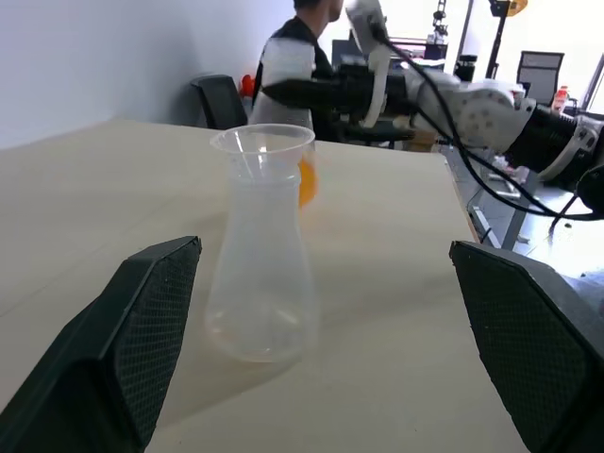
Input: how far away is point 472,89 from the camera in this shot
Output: approx. 326 millimeters
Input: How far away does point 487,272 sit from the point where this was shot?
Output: approx. 83 millimeters
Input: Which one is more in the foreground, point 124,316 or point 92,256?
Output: point 124,316
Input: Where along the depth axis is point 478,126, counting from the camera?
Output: approx. 328 millimeters
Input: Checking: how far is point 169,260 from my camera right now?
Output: approx. 80 millimeters
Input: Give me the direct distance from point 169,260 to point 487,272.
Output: approx. 70 millimeters
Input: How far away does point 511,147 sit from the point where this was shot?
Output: approx. 330 millimeters
